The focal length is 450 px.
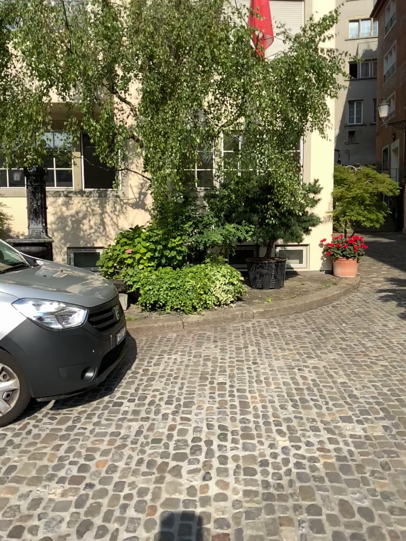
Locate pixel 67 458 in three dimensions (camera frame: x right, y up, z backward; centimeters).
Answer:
(-84, -116, -276)

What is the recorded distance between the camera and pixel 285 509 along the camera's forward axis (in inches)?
90.2

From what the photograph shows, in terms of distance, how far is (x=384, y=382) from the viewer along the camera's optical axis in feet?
12.7

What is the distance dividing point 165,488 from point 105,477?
360 mm

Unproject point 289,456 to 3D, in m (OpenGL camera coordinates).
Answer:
(0.53, -1.15, -2.75)

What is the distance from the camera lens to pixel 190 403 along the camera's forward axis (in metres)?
3.54

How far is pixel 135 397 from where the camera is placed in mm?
3689

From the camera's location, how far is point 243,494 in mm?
2398

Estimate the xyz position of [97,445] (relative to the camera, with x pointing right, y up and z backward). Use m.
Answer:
(-0.69, -1.14, -2.90)

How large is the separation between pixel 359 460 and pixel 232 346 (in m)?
2.37

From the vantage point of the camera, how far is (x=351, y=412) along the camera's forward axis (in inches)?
131

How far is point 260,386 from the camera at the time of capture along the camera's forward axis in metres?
3.83

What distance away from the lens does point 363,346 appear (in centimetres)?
481

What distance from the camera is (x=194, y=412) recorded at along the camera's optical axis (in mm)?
3389

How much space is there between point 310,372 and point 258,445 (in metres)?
1.40
